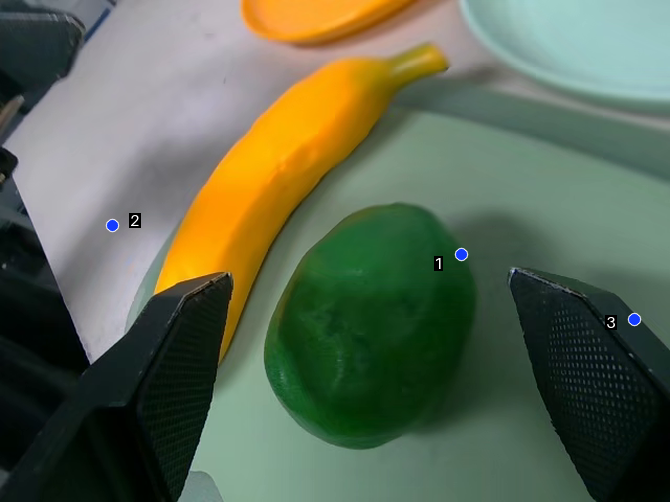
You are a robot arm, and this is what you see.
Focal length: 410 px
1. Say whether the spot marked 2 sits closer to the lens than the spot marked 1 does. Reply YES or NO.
NO
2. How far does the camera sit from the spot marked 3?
6.8cm
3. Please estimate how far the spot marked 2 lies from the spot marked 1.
25.0cm
